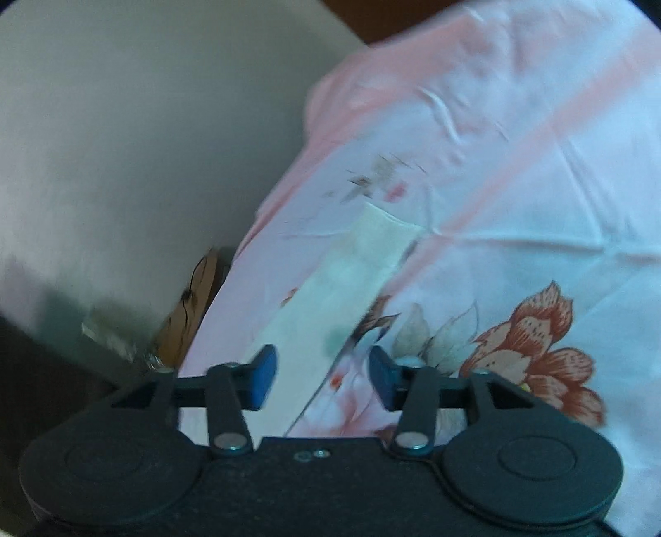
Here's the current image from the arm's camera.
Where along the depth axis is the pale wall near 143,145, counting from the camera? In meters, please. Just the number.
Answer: 0.879
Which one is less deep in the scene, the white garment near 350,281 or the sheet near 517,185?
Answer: sheet
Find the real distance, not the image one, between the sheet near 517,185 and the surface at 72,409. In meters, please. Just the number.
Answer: 1.095
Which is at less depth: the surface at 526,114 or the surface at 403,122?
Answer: surface at 526,114
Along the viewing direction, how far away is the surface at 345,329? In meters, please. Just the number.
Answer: 0.205
